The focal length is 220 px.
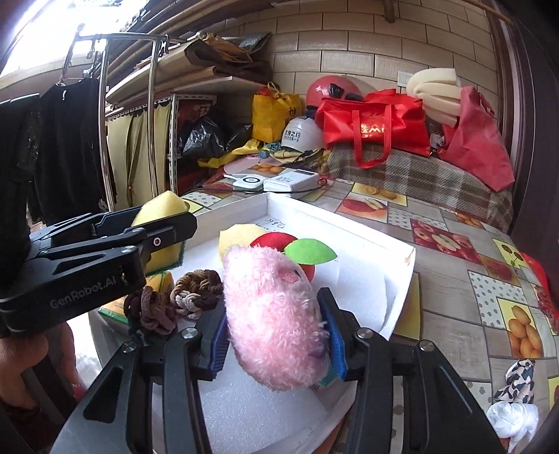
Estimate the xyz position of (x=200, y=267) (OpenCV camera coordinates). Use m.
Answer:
(-0.090, 0.036, 0.242)

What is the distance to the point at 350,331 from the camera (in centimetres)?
7.7

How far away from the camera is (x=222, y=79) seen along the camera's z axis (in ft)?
2.156

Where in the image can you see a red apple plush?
[269,241]

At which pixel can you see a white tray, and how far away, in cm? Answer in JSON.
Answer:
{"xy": [349, 224], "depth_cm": 27.8}

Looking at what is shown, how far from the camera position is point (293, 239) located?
20.4 cm

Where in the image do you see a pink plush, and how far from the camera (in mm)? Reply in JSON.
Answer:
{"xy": [276, 314], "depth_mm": 77}

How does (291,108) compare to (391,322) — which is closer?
(391,322)

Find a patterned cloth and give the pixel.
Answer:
(517,384)

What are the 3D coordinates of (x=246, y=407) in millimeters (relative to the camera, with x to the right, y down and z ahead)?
(-20, 110, 106)

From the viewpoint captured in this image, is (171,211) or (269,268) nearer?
(269,268)

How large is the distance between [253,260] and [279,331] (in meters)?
0.034

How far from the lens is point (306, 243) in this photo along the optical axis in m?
0.190

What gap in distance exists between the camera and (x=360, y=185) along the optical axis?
22.59 inches

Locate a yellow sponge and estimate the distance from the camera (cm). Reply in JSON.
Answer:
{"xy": [161, 206], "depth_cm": 14.5}

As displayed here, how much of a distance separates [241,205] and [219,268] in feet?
0.391

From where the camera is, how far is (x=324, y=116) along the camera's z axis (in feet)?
2.209

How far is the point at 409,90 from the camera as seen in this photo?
545 mm

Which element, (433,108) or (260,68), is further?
(260,68)

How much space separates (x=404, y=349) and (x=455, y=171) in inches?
28.61

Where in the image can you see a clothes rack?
[102, 122]

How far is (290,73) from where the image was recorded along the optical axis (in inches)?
36.15

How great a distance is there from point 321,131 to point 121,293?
902 mm
